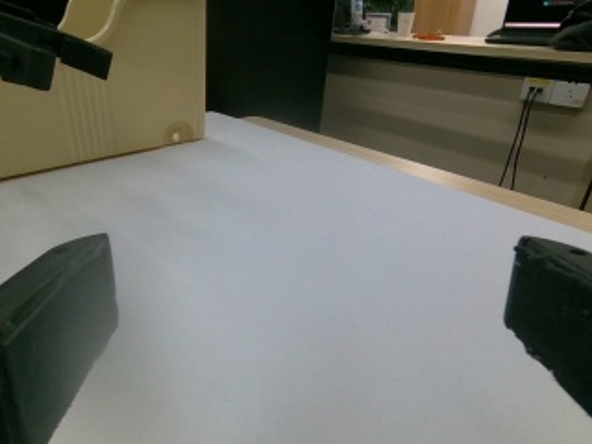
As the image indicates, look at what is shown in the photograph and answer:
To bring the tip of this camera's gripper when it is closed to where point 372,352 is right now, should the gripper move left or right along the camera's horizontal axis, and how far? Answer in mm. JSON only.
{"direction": "right", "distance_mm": 41}

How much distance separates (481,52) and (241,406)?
1447 mm

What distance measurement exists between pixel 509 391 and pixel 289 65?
118.4cm

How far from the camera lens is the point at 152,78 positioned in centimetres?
49.6

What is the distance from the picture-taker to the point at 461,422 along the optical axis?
0.19 meters

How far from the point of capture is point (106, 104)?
1.545 feet

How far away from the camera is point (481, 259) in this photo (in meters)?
0.32

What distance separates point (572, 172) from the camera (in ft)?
4.32

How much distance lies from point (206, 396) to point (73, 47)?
0.28 metres

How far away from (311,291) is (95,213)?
228mm

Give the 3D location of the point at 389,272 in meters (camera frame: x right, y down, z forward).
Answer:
(0.068, 0.037, 0.300)

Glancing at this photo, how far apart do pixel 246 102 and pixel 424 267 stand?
97.5 centimetres

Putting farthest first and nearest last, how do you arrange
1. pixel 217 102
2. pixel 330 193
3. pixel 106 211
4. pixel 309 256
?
pixel 217 102 > pixel 330 193 > pixel 106 211 > pixel 309 256

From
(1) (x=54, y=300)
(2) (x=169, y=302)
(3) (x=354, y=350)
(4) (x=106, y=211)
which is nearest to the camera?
(1) (x=54, y=300)

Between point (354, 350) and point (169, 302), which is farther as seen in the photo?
point (169, 302)

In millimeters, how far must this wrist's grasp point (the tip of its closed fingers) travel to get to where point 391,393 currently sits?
132

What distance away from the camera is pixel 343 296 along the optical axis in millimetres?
274

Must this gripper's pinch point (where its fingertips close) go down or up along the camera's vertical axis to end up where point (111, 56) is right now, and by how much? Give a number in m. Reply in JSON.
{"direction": "up", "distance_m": 0.138}

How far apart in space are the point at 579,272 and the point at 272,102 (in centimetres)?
123.9

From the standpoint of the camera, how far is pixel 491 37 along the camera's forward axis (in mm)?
1467

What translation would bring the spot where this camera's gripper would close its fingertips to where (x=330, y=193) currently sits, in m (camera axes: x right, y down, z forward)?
(0.033, -0.036, 0.309)

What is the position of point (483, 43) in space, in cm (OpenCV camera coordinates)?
(65.0, -62.1, 142.7)

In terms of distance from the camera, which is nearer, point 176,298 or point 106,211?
point 176,298

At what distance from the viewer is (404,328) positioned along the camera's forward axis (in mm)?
248

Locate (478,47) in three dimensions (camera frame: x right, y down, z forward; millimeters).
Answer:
(591, -569, 1335)

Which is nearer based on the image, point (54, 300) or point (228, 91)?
point (54, 300)

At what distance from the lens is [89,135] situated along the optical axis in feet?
1.56
